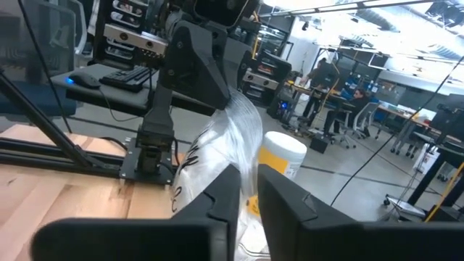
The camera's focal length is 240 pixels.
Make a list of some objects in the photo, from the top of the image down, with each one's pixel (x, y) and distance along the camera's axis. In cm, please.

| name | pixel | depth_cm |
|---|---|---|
| office chair | [21, 63] | 174.4 |
| computer monitor | [344, 74] | 469.7 |
| computer monitor | [325, 76] | 469.6 |
| black computer mouse | [83, 79] | 87.4 |
| gray desk | [135, 104] | 88.8 |
| office chair | [368, 120] | 524.5 |
| computer monitor | [441, 122] | 245.5 |
| office chair | [357, 127] | 524.2 |
| yellow bottle | [282, 152] | 53.0 |
| gray desk | [453, 155] | 233.0 |

